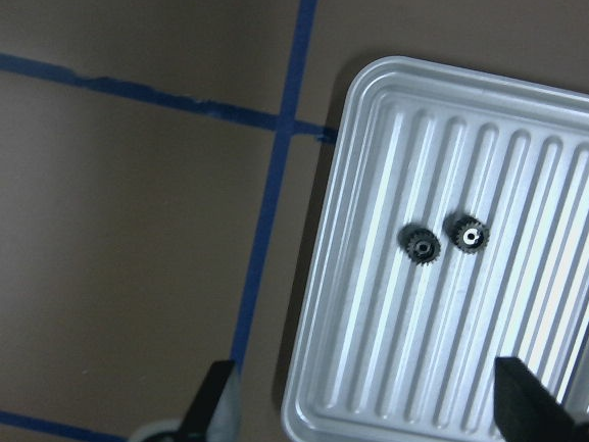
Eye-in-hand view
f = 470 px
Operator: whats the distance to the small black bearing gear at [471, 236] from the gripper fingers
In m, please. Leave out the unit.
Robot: 0.16
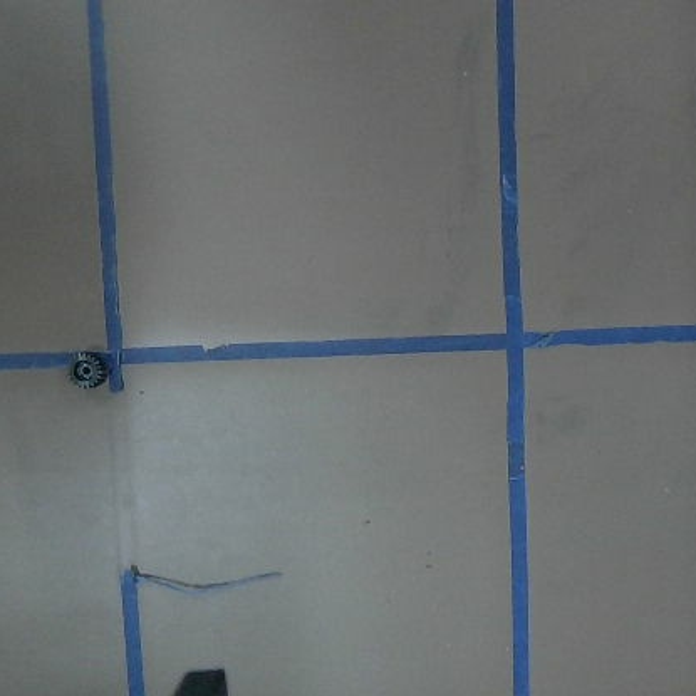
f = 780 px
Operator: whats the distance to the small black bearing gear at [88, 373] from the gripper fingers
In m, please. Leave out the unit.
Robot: 0.38
